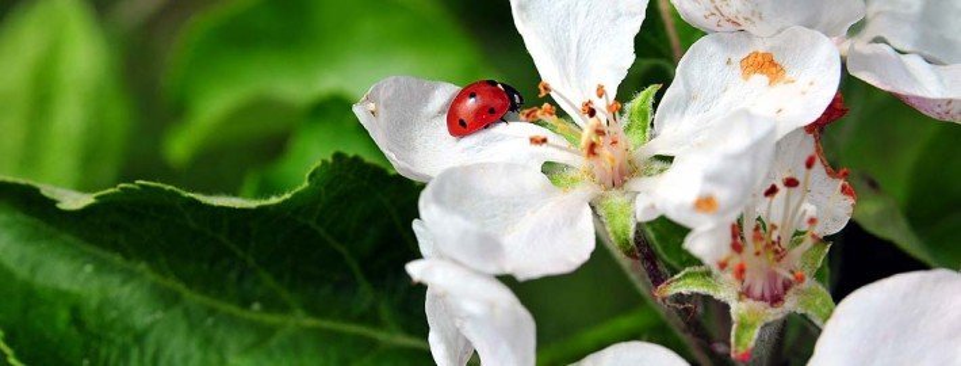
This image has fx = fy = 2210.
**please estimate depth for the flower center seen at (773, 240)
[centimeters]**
18.3

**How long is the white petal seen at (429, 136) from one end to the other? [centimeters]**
2.0

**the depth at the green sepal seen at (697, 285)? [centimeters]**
17.7

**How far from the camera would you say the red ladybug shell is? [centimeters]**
19.2

